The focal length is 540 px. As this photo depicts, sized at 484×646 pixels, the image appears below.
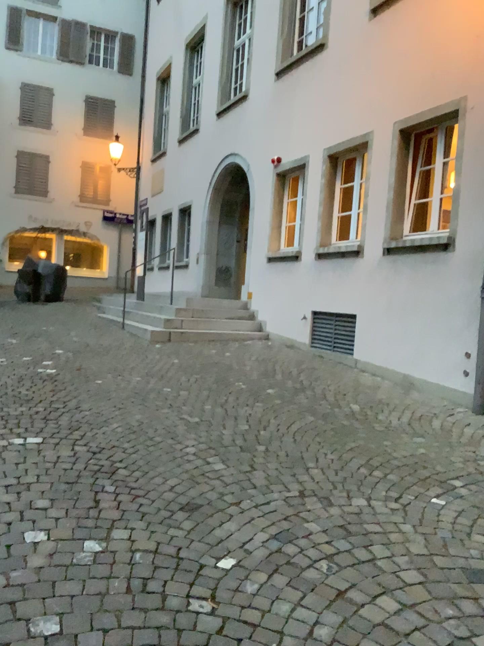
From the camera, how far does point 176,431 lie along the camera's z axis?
4.03 meters

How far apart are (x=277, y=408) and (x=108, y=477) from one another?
6.44 ft

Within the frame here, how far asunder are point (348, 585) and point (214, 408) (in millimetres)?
2486

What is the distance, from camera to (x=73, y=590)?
207 cm

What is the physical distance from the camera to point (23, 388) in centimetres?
473

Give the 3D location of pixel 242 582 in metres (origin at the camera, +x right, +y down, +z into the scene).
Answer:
(0.00, 1.11, 2.23)

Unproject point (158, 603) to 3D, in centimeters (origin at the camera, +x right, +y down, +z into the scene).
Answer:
(-31, 110, 205)

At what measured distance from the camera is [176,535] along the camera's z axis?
2.56m

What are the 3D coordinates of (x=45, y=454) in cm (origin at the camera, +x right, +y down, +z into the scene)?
(-123, 87, 337)

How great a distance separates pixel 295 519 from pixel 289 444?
1.14 m

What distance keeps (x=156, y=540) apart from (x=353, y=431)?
2218 mm

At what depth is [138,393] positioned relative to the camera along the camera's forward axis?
16.1ft

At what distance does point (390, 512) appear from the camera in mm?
2953

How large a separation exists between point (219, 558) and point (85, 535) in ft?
2.06

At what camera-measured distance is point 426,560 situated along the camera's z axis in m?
2.50

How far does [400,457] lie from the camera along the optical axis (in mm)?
3814

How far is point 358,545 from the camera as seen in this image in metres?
2.59
